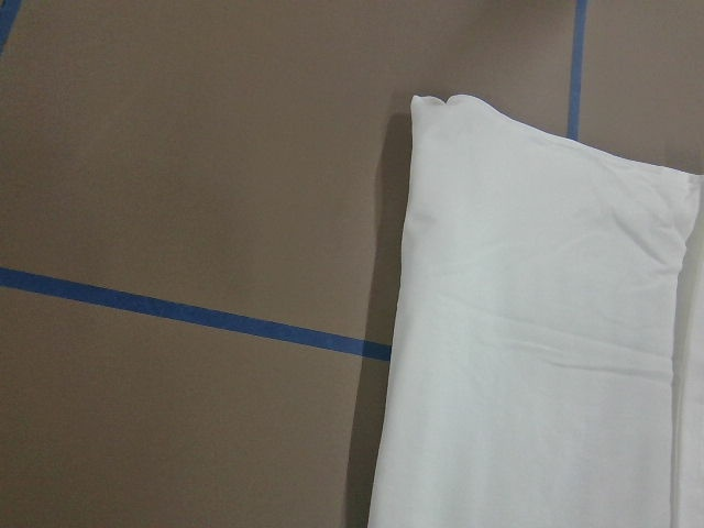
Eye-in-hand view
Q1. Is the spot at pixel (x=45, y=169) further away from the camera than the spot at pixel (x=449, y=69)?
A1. no

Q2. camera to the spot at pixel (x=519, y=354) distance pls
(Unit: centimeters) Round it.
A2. approx. 35 cm

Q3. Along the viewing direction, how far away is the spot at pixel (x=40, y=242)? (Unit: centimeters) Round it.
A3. approx. 29 cm

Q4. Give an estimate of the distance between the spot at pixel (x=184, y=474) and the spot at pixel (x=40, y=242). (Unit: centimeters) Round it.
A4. approx. 15 cm

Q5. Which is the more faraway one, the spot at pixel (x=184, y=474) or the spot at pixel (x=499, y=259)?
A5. the spot at pixel (x=499, y=259)

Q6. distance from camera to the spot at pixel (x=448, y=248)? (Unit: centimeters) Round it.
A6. approx. 35 cm

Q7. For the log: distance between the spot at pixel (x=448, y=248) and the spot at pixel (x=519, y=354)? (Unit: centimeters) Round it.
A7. approx. 9 cm

